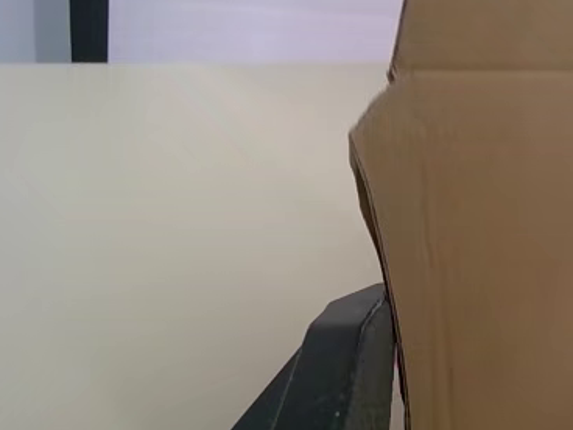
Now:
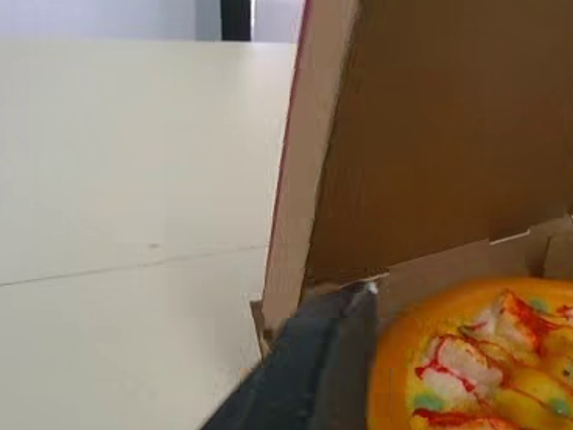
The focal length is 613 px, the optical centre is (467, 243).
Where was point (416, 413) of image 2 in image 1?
out of view
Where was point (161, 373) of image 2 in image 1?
out of view
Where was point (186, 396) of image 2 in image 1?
out of view
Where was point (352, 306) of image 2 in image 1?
on the gripper
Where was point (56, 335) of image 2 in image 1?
out of view
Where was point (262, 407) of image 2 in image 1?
on the gripper
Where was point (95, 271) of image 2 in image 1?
out of view
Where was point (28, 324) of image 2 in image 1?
out of view
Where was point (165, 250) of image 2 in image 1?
out of view
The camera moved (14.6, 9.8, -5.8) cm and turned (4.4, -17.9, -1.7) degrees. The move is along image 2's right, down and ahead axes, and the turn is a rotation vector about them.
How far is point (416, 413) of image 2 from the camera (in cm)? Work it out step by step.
Match in image 1: out of view, so can't triangulate
Depth ≈ 20.5 cm
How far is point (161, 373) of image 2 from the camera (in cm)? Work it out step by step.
Match in image 1: out of view, so can't triangulate
Depth ≈ 23.4 cm
